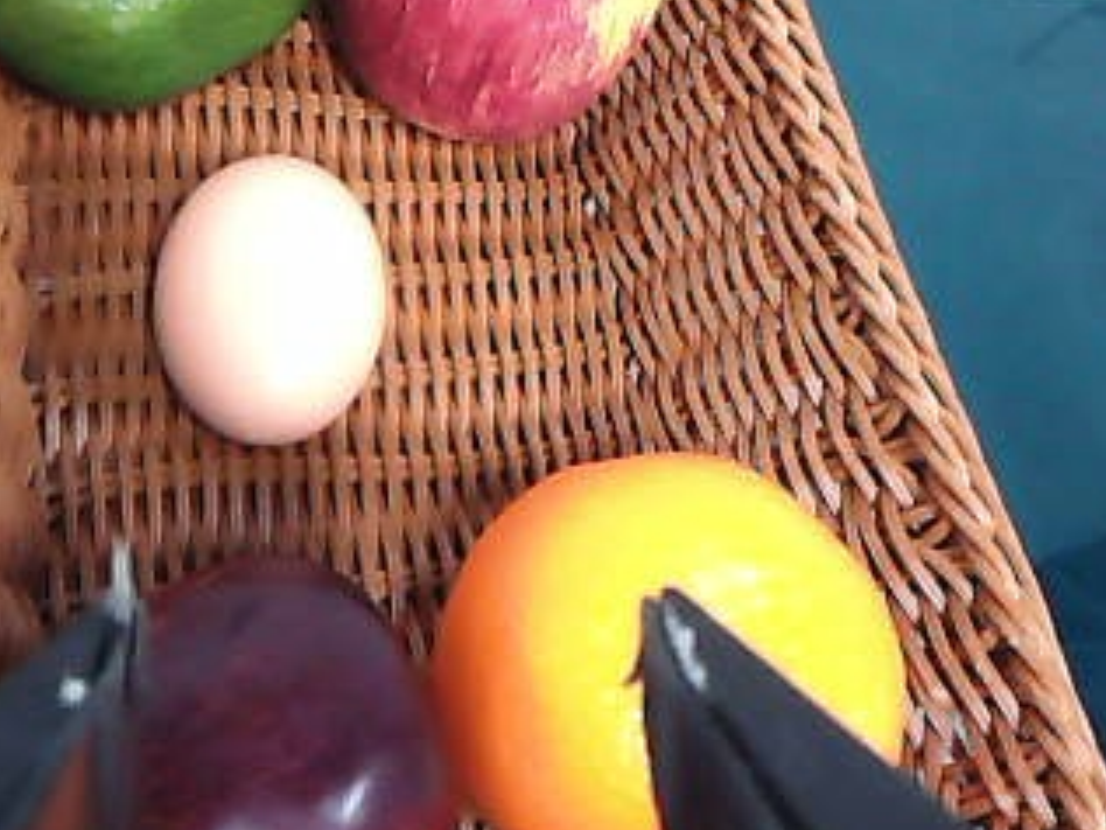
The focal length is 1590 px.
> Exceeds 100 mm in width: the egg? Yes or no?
no
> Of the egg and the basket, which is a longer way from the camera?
basket
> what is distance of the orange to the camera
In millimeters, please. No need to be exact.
246
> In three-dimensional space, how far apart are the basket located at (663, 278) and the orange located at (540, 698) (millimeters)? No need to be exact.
124
